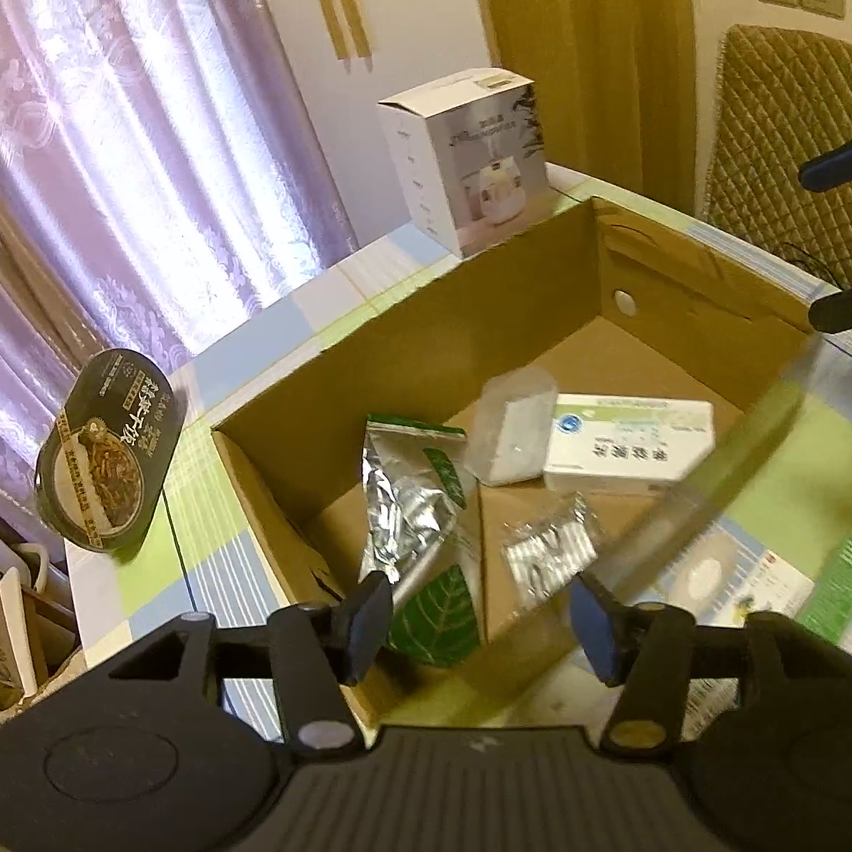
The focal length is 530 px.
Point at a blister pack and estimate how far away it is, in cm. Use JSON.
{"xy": [551, 549], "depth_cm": 34.8}
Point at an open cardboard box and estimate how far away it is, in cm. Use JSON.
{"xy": [422, 343], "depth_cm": 36.8}
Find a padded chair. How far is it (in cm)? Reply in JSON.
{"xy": [807, 143], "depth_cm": 66.5}
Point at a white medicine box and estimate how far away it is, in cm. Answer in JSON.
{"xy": [629, 442], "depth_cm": 36.3}
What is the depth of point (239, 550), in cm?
40.0
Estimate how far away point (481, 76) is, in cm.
47.1
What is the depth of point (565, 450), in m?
0.370
